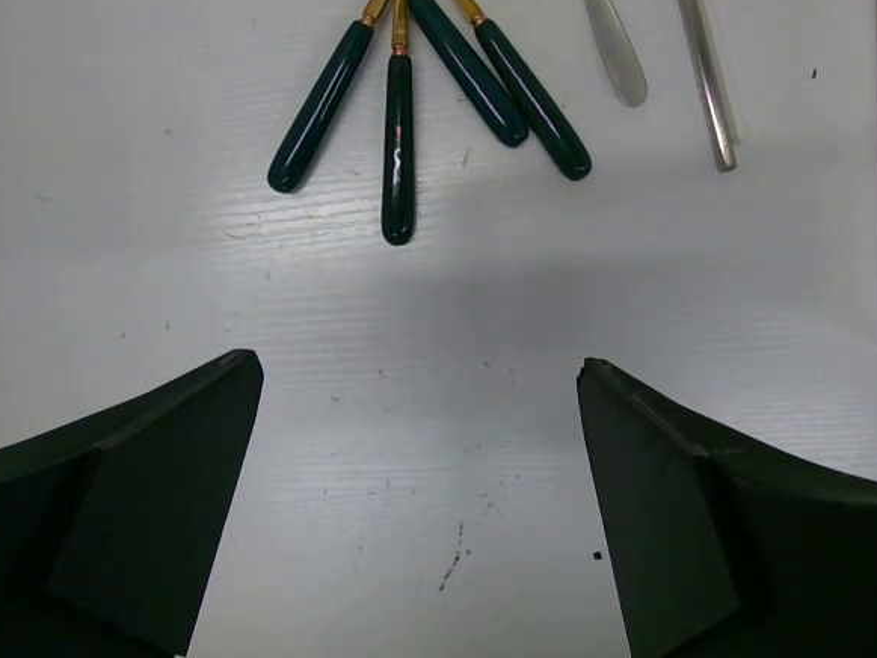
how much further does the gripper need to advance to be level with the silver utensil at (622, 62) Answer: 17.0 centimeters
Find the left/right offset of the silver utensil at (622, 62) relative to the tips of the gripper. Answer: 8.7 centimeters to the right
